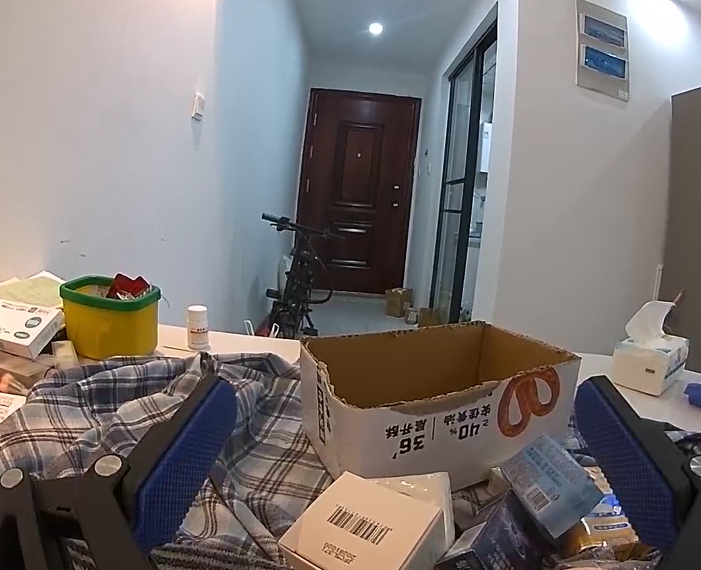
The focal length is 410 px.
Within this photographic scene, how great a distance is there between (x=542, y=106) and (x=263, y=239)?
1985mm

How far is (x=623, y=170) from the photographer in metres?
1.568

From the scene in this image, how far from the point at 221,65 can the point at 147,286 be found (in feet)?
4.397

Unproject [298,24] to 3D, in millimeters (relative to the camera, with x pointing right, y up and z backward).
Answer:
(-479, 2043, -2759)

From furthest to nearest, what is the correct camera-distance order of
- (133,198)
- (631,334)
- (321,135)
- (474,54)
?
(321,135), (474,54), (133,198), (631,334)

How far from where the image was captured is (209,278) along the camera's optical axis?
1.731 meters

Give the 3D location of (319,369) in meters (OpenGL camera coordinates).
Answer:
(-0.023, -0.063, -0.299)

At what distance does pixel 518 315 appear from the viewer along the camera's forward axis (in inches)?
66.73

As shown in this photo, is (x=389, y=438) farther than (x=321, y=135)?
No

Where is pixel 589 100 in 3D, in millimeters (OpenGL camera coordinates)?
(1091, 855, -1511)

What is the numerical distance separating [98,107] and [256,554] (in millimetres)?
940

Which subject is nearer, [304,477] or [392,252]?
[304,477]

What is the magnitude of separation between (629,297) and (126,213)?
2121 mm

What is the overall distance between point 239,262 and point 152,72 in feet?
4.484

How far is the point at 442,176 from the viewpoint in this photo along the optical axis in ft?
10.746

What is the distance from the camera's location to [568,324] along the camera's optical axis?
1.700m

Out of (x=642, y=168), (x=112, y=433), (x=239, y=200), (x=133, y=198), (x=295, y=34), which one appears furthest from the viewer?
(x=295, y=34)

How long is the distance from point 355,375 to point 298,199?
402.6cm

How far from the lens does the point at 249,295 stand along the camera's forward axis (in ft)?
8.193

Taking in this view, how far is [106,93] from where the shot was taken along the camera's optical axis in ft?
2.483

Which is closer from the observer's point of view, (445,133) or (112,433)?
(112,433)

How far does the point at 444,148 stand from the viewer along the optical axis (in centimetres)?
322.3

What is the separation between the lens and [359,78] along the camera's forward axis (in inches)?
156.49
